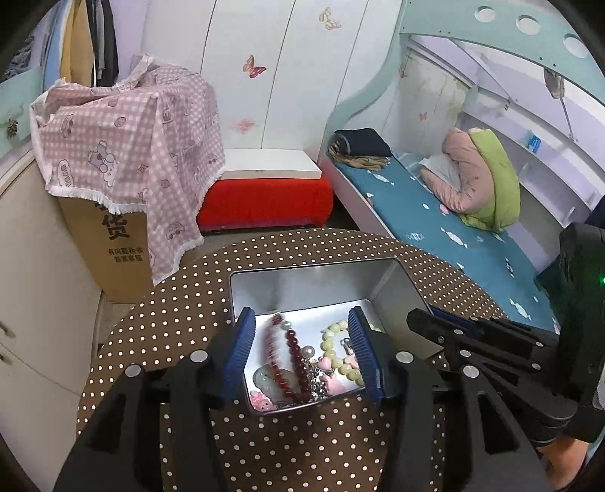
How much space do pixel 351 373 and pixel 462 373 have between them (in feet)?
0.423

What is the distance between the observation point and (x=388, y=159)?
1.302m

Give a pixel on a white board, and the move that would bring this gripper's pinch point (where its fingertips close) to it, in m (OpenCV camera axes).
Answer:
(272,162), offset (-0.166, -0.516, 1.035)

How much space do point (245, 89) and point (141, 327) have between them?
128.6 cm

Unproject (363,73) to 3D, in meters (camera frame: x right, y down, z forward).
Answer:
(0.362, -1.101, 1.084)

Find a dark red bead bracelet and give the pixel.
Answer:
(296, 355)

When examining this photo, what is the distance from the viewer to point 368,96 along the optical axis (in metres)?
1.191

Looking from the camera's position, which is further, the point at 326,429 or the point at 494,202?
the point at 494,202

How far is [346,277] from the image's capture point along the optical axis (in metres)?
0.198

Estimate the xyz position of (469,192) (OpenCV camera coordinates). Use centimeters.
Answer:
(94.2, -35.0, 106.2)

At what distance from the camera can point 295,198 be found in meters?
1.204

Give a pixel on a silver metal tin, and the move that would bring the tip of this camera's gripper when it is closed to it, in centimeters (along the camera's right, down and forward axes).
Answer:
(393, 291), offset (8.4, 0.0, 7.4)

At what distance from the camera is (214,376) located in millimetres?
69

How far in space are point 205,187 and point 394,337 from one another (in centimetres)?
96.9

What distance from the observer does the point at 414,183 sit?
1.317m

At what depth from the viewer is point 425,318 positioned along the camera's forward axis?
5.99 inches

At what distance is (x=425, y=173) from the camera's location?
131.3cm

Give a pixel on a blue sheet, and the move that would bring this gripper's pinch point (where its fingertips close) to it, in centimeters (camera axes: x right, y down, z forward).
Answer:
(434, 219), offset (66.3, -20.9, 91.8)

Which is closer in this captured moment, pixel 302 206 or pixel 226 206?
pixel 226 206

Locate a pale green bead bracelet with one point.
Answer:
(333,352)

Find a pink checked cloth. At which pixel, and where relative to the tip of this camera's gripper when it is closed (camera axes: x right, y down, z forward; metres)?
(132, 139), offset (-0.408, -0.307, 0.267)

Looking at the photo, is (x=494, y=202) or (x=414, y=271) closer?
(x=414, y=271)

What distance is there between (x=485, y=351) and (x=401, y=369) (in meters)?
0.074
